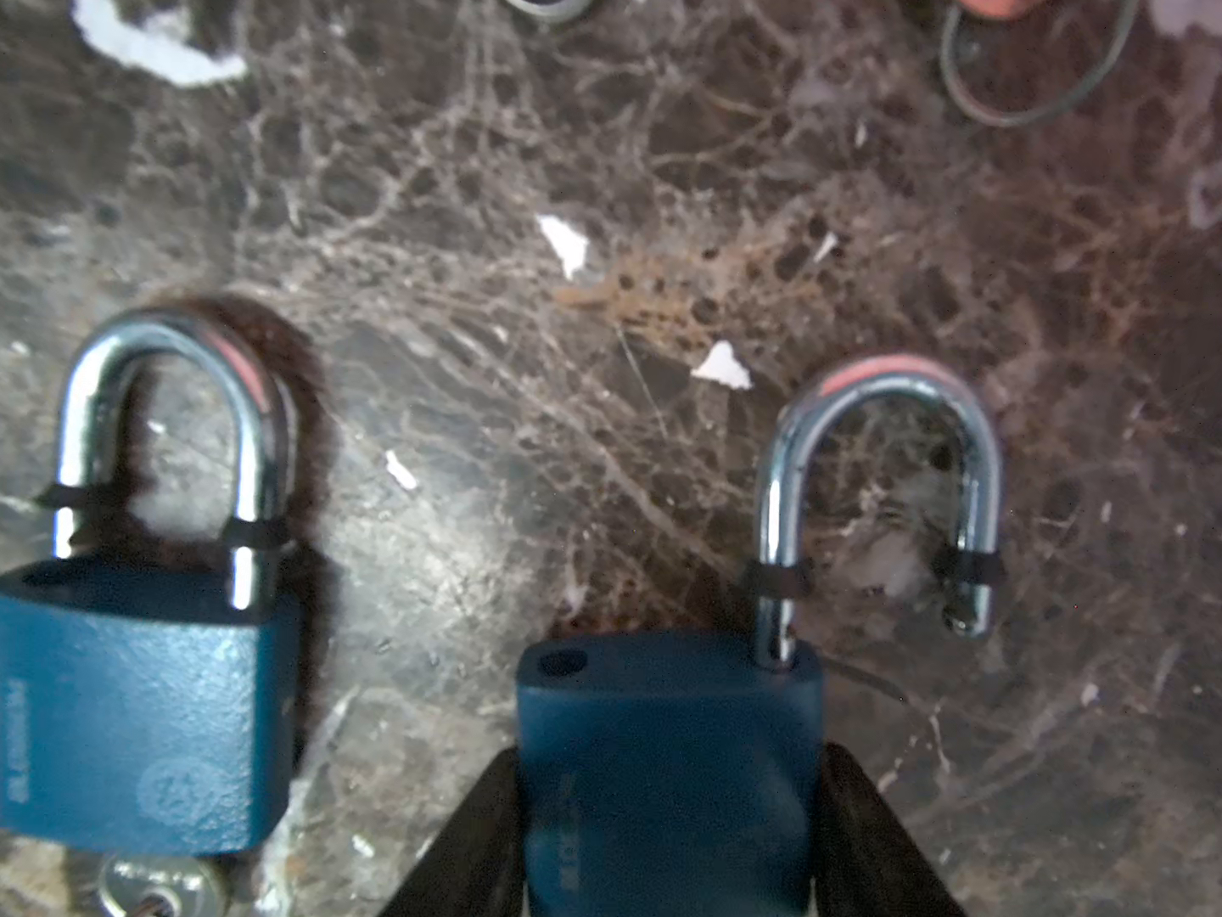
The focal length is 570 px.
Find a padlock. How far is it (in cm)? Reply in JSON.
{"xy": [142, 662], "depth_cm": 7.7}
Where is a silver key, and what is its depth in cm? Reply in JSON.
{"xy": [182, 882], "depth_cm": 9.0}
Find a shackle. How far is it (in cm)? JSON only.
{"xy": [912, 376], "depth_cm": 7.9}
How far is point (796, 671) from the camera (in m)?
0.08
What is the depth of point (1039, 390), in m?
0.09
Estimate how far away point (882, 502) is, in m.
0.09
